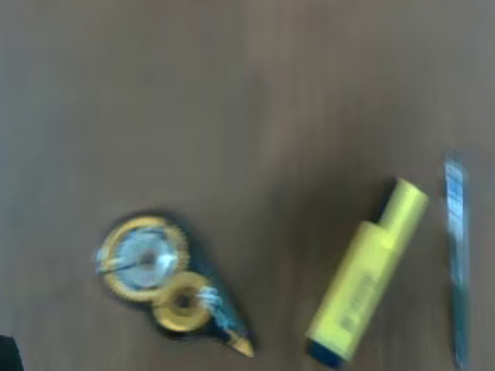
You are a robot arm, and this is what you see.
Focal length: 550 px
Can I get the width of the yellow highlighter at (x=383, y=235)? About 2.9 centimetres, judging by the image.
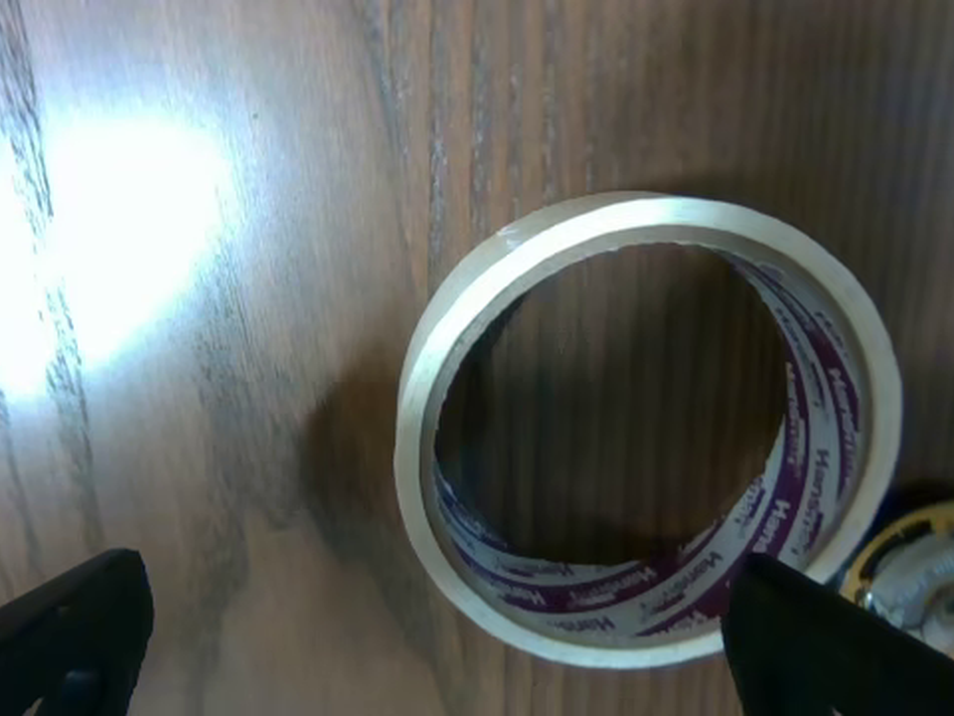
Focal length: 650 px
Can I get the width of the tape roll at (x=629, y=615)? About 8.9 centimetres, judging by the image.
